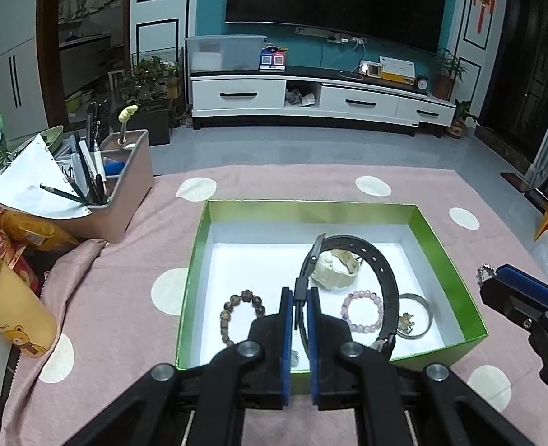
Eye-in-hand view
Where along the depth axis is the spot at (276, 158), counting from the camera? ~150.7 cm
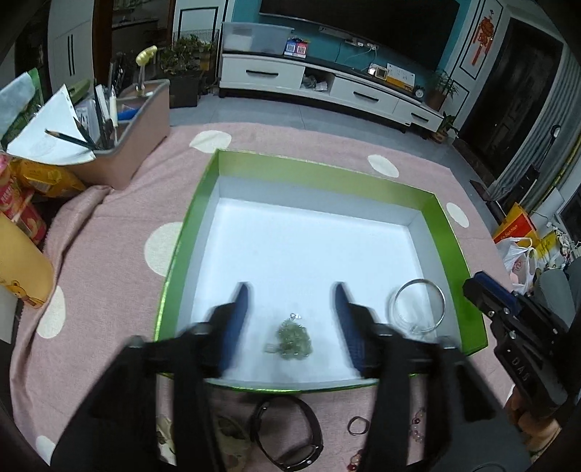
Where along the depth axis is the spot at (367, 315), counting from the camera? ~8.8 cm
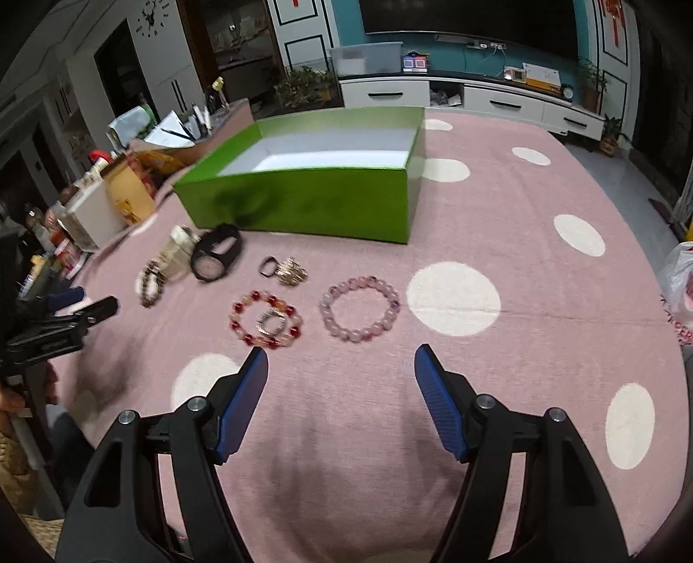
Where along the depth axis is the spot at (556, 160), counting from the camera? ~30.7 cm
